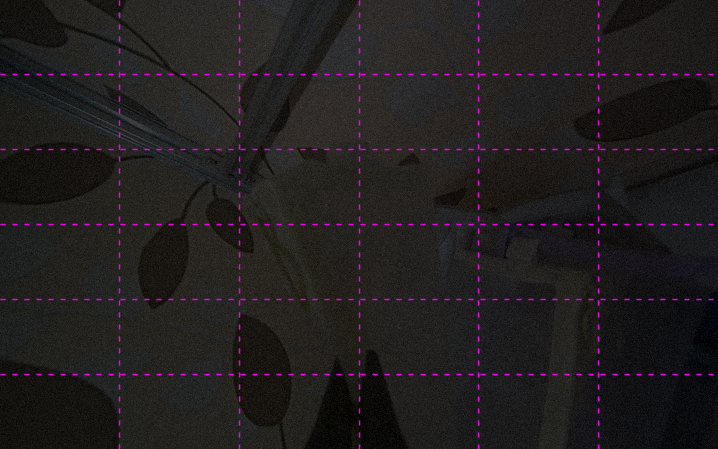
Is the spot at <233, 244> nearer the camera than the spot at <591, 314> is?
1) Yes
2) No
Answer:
2) No
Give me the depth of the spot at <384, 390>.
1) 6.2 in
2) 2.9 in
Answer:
2) 2.9 in
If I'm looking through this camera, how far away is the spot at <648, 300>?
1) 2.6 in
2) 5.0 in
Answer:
2) 5.0 in
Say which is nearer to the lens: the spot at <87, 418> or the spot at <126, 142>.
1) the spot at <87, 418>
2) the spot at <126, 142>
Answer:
1) the spot at <87, 418>
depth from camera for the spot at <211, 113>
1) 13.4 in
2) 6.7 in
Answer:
1) 13.4 in
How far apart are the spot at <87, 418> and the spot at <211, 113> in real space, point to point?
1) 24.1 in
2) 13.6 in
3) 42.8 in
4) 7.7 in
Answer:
2) 13.6 in
